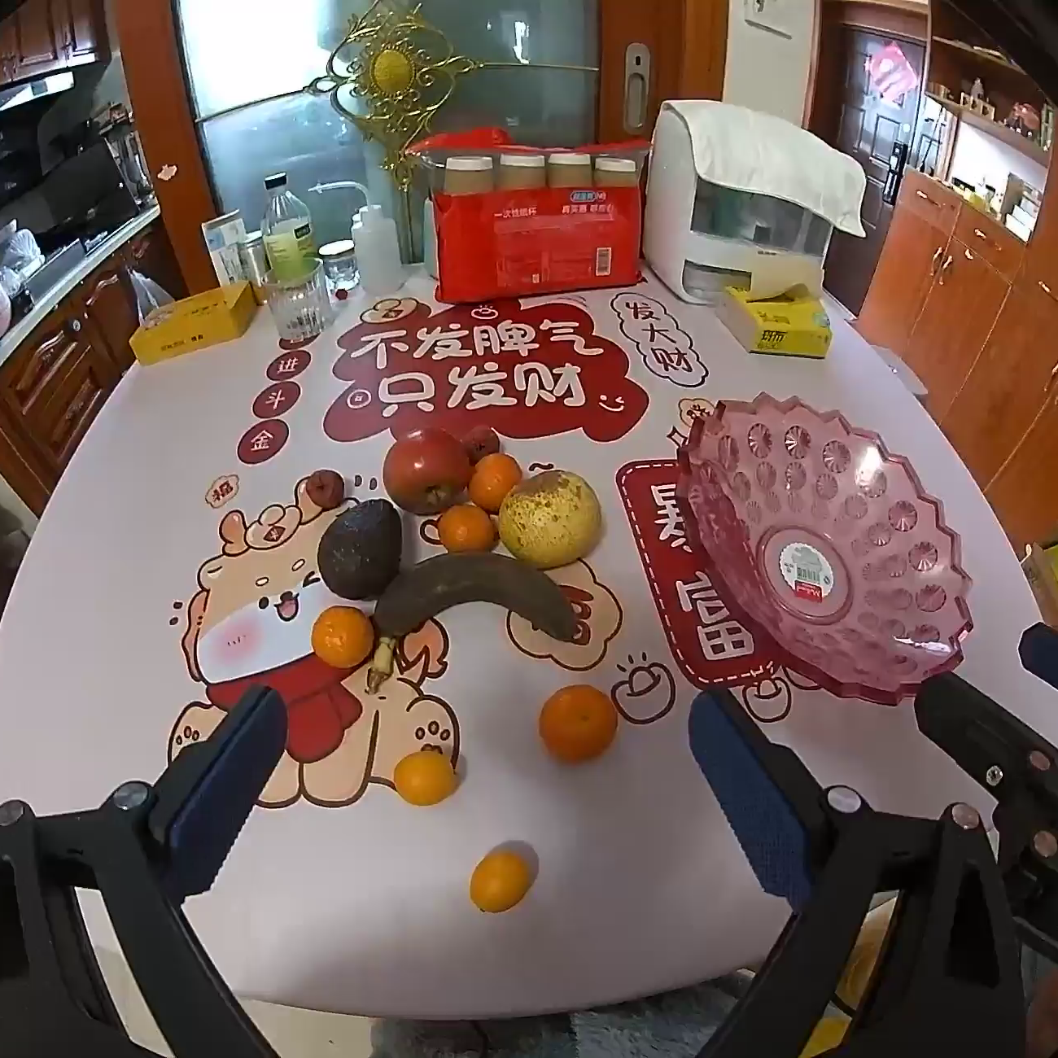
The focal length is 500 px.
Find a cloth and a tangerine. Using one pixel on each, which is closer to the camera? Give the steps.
Cloth: at (324, 710), depth: about 30.2 cm
Tangerine: at (496, 472), depth: about 36.1 cm
Compare the depths: 30.2 < 36.1
Answer: cloth
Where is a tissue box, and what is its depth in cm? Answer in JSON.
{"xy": [790, 325], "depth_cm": 48.5}
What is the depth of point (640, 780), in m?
0.269
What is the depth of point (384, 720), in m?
0.298
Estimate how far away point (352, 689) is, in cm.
31.0
